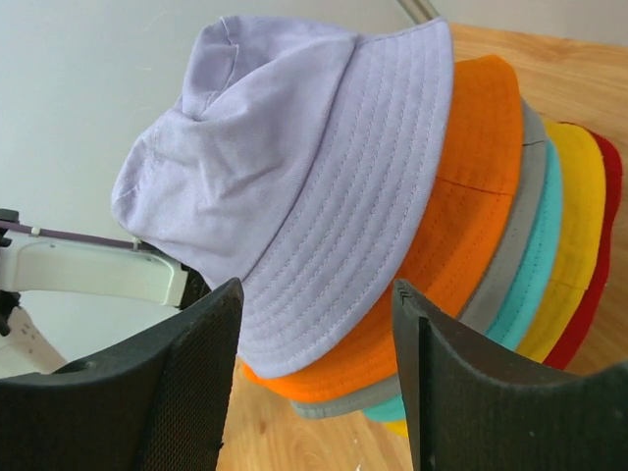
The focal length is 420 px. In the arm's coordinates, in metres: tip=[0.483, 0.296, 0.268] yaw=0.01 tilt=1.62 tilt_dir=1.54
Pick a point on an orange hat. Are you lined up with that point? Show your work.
Orange hat: at (459, 235)
Going straight down, the gripper lands at: (574, 453)
Offset right in the image: about 0.032 m, ignoring height (the point only appears left of the landing spot because of the viewpoint)
Offset up in the image: about 0.048 m
Image right, in the arm's axes = (cos(yaw), sin(yaw)) = (cos(0.01), sin(0.01)) = (1.000, 0.010)
Image up, in the arm's axes = (-sin(yaw), cos(yaw)) = (-0.010, 1.000)
Move = offset right * image right + offset up * image up = 0.032 * (1.000, 0.010) + 0.048 * (-0.010, 1.000) = (0.032, 0.048) m
Goal = tip + move = (0.483, 0.296) + (0.032, 0.048) = (0.515, 0.344) m
Length of the move = sqrt(0.032^2 + 0.048^2) = 0.058 m
Lined up (within 0.02 m)? 0.058 >= 0.02, so no
